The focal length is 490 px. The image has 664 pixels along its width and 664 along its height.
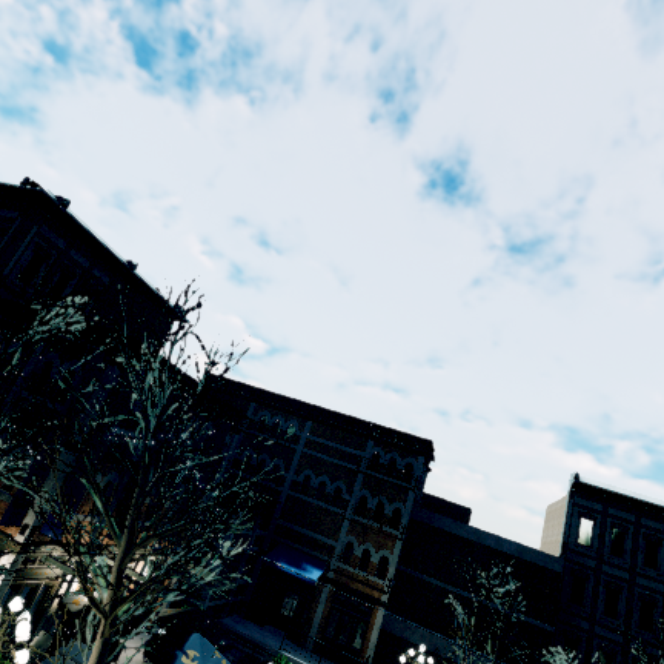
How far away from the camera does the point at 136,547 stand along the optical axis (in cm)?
866

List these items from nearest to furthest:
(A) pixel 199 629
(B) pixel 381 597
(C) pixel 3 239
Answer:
(A) pixel 199 629 < (C) pixel 3 239 < (B) pixel 381 597

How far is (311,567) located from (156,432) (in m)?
20.1

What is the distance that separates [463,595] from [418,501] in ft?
21.5

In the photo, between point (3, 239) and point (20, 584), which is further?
point (3, 239)

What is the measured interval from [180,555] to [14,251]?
14.9 m

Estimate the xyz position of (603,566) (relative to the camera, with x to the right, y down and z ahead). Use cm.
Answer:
(1466, 1267, 2796)

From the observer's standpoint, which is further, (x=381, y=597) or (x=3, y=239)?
(x=381, y=597)

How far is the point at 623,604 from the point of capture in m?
27.3

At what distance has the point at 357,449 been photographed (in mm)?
29697

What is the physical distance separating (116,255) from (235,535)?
48.8 ft

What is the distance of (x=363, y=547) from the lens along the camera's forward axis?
2757 centimetres

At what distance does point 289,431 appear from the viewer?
102 ft

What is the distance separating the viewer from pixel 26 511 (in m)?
13.8

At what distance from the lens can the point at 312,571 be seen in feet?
87.0

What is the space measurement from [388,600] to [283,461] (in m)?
9.23

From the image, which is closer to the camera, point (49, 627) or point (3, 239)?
point (49, 627)

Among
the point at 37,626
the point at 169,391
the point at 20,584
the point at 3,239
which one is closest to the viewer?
the point at 169,391

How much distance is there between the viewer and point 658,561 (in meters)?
27.6

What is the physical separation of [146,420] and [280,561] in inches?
794

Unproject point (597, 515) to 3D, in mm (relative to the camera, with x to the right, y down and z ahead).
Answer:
(14979, 10379, 29029)

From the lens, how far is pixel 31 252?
63.5ft

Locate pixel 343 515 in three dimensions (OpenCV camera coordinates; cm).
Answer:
(59, 1015, 2802)
